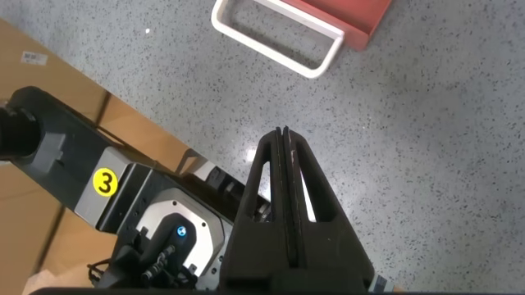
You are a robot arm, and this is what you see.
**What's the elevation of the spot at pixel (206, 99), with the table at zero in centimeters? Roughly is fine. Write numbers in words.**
Zero centimetres.

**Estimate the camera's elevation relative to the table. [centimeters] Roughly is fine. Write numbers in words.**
Thirty-four centimetres.

